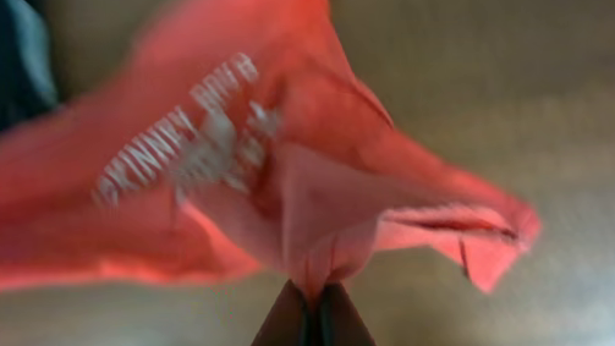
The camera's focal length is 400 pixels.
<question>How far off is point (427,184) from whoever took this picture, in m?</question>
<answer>About 0.439 meters from the camera.</answer>
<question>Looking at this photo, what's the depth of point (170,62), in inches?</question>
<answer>Depth: 21.5 inches.</answer>
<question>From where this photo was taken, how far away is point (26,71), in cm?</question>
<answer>The depth is 59.8 centimeters.</answer>
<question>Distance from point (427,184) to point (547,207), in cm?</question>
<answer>About 12.3 centimeters.</answer>
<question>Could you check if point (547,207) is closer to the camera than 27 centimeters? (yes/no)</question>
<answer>no</answer>
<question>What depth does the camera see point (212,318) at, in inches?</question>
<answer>I'd estimate 19.6 inches.</answer>
